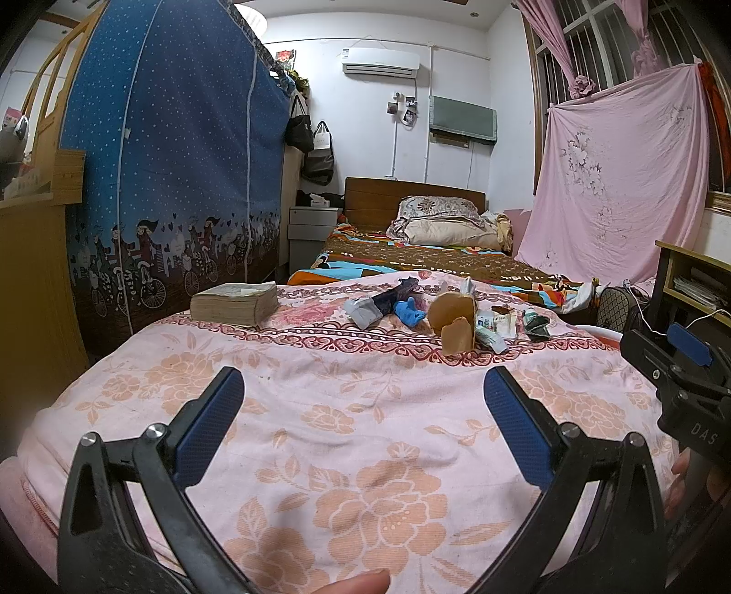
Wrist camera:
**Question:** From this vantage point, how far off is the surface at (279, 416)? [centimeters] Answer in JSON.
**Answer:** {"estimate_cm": 16}

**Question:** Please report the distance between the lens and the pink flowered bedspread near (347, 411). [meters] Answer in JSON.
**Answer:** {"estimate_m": 0.18}

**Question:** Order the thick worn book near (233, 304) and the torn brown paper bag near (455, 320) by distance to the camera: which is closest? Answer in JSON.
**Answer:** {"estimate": "torn brown paper bag"}

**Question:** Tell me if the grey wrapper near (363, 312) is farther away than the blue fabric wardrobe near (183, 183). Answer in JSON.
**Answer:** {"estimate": false}

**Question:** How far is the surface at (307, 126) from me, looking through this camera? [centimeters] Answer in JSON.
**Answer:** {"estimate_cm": 185}

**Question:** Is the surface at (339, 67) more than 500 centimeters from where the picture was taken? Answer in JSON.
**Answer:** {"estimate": false}

